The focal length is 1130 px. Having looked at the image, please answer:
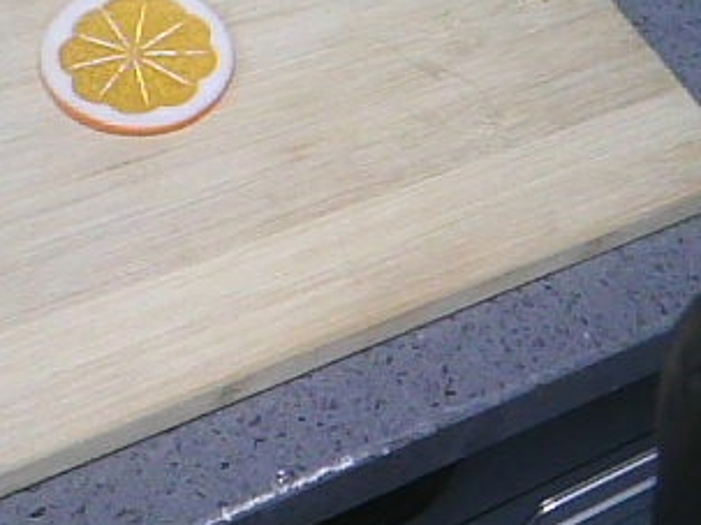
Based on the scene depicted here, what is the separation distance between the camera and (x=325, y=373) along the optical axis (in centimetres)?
31.1

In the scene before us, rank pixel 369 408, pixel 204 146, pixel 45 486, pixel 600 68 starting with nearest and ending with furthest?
pixel 45 486, pixel 369 408, pixel 204 146, pixel 600 68

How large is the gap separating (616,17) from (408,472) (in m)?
0.17

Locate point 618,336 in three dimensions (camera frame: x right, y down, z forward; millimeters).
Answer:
(77, 21, 328)

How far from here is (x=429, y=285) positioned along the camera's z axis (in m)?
0.31

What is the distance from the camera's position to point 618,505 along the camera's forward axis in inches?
26.12

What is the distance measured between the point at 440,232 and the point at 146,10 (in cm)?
11.6

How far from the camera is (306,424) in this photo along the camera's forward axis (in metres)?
0.30

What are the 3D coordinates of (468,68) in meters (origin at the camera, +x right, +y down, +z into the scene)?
(0.037, -0.061, 0.356)

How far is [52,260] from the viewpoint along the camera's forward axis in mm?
302

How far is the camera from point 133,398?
28.7 centimetres

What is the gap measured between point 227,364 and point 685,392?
0.665 feet

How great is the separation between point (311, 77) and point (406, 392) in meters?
0.10

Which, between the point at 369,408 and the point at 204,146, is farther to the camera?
the point at 204,146

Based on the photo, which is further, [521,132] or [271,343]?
[521,132]

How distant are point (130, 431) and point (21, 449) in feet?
0.09

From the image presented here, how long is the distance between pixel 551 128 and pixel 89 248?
0.472 feet

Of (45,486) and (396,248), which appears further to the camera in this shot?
(396,248)

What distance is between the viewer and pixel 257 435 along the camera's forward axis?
0.982ft

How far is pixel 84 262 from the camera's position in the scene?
0.30 meters

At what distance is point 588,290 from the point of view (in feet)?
1.10

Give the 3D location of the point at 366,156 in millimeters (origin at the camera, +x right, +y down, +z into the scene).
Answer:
(5, -31, 334)

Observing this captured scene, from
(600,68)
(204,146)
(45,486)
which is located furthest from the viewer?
(600,68)
